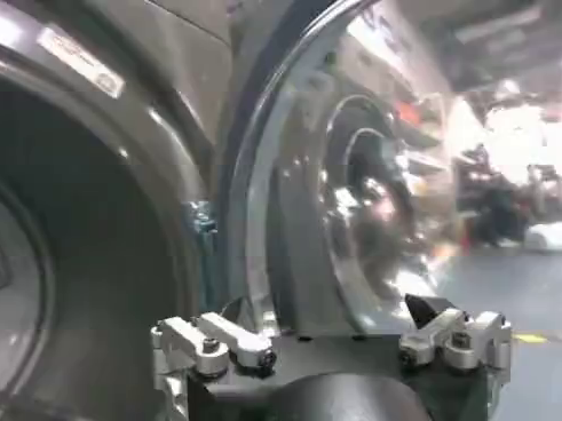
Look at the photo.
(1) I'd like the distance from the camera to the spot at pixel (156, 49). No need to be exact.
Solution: The camera is 43 cm from the spot at pixel (156, 49).
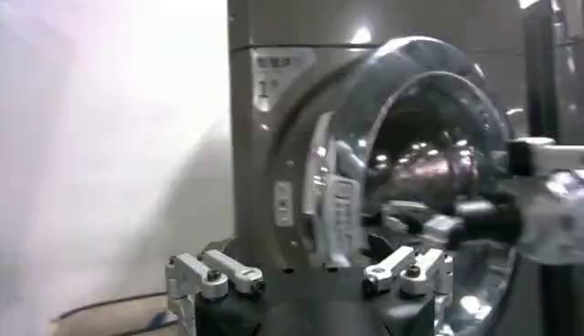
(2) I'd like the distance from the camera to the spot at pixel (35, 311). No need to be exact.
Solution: The camera is 117 cm from the spot at pixel (35, 311).
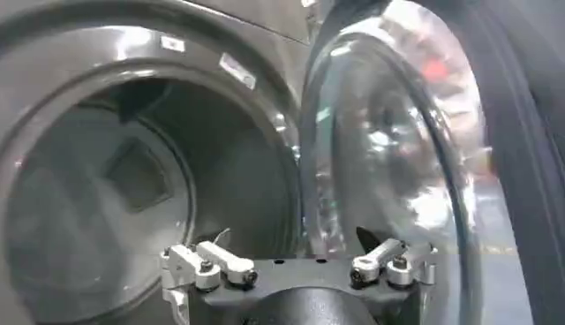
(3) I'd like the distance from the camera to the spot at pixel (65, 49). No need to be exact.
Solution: The camera is 32 cm from the spot at pixel (65, 49).
